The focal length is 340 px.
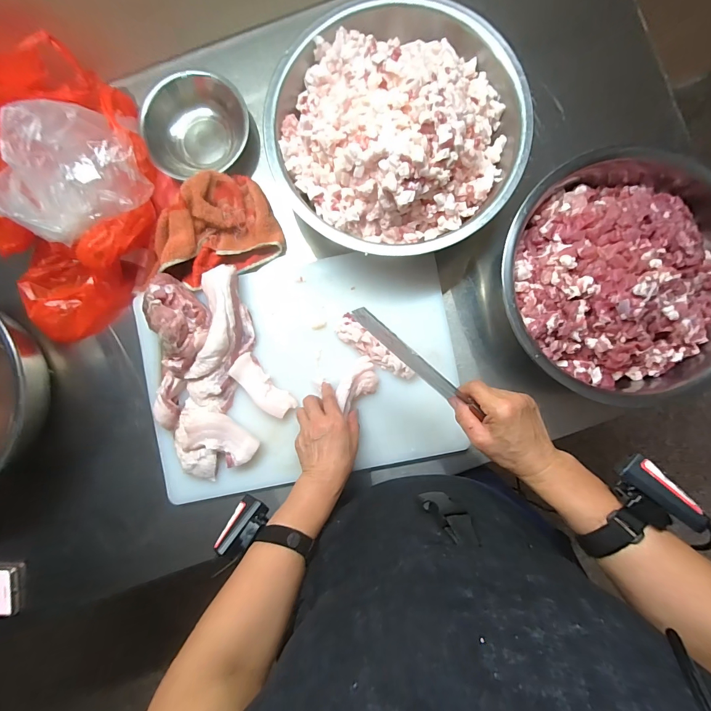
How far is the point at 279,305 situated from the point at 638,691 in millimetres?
519

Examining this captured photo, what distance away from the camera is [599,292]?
451 millimetres

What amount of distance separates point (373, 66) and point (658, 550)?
1.919 feet

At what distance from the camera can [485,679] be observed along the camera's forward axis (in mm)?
173

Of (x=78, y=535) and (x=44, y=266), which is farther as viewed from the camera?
(x=78, y=535)

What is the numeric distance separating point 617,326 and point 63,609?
0.99 m

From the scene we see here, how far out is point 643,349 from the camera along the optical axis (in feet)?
1.53

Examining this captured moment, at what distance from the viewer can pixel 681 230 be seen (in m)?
0.46

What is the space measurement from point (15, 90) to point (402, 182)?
521 millimetres

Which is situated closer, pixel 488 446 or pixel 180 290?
pixel 488 446

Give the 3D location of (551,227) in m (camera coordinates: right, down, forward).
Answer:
(0.268, -0.175, 0.471)

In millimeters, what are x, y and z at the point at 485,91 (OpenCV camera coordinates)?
(175, -356, 465)

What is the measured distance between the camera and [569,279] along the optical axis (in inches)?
17.91

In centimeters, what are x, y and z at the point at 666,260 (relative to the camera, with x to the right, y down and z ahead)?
(40.7, -12.4, 45.0)

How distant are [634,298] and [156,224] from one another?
0.67 metres

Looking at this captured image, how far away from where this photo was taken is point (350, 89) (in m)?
0.44

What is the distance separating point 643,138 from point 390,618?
0.79 metres

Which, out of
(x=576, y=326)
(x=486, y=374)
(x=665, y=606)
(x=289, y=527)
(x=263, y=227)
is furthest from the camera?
(x=486, y=374)

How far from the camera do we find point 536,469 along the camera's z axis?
0.36 meters

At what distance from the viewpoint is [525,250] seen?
0.48 metres

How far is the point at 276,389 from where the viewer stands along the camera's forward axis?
54.7cm

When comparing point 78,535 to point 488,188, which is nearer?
point 488,188

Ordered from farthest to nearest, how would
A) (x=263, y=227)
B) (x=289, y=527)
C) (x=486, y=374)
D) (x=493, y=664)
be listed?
1. (x=486, y=374)
2. (x=263, y=227)
3. (x=289, y=527)
4. (x=493, y=664)
